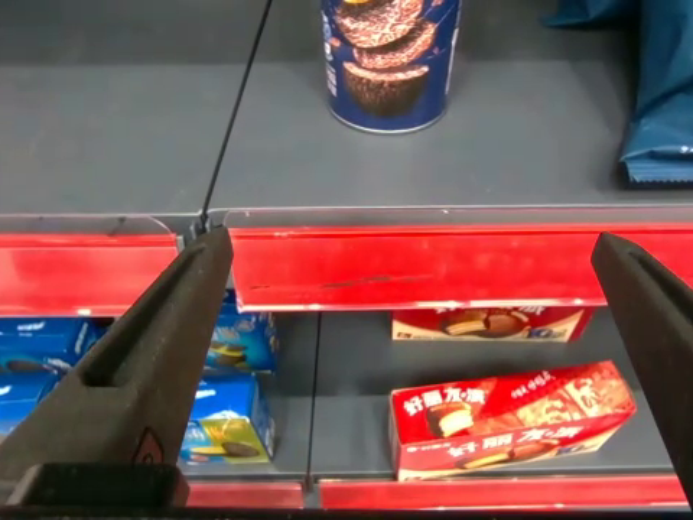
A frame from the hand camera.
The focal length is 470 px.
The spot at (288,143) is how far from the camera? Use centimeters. 23.7 centimeters from the camera.
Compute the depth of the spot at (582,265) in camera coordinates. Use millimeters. Its depth is about 207 millimeters.
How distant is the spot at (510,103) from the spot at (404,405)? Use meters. Somewhere around 0.323 meters.
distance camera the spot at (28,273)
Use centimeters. Roughly 22.8 centimeters.
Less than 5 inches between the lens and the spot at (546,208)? No
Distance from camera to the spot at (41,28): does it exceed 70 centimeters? No
